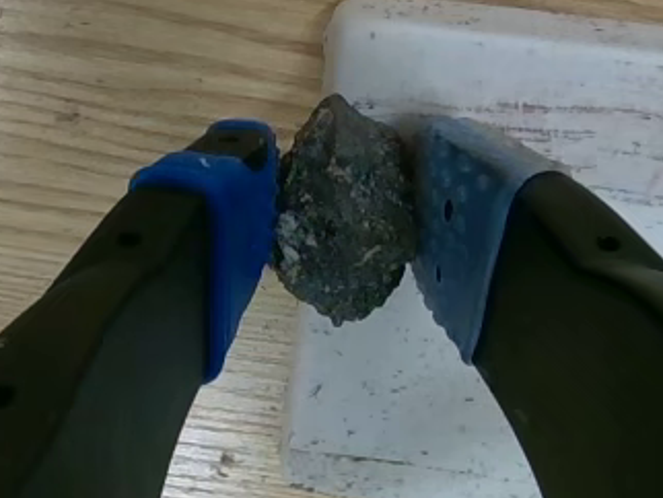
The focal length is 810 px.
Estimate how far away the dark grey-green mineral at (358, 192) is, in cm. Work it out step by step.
Actual size ≈ 3.1 cm
Edges: (293, 292), (396, 134)
Apparent size = sqrt((396 - 293)^2 + (292 - 134)^2) = 189 px
Depth = focal length * actual size / apparent size = 810 * 3.1 / 189 = 13.3 cm
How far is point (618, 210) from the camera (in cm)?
11.5
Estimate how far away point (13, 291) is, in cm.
15.4
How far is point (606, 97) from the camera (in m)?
0.11
